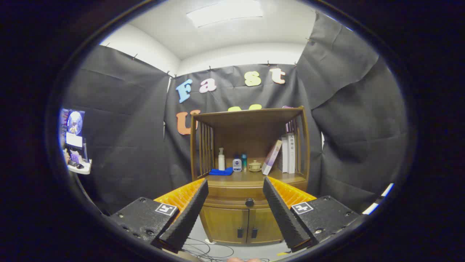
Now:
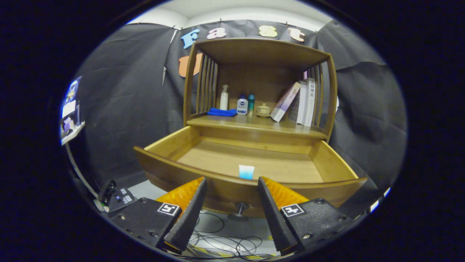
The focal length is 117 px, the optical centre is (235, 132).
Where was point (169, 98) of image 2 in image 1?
[171, 152]
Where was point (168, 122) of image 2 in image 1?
[171, 175]
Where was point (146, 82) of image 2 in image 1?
[148, 135]
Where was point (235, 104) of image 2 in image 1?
[231, 163]
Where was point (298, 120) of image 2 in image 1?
[283, 170]
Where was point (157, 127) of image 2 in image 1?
[161, 178]
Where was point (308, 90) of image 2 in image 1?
[289, 143]
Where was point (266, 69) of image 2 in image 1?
[252, 128]
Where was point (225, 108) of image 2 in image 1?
[223, 168]
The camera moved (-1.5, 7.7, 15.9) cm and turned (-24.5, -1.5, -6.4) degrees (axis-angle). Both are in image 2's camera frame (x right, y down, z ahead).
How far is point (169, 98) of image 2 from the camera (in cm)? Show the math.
Match in image 1: (171, 152)
Lens distortion: too large to triangulate
Depth by eye ≈ 102.2 cm
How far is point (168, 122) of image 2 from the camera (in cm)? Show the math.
Match in image 1: (171, 175)
Lens distortion: too large to triangulate
Depth by eye ≈ 111.4 cm
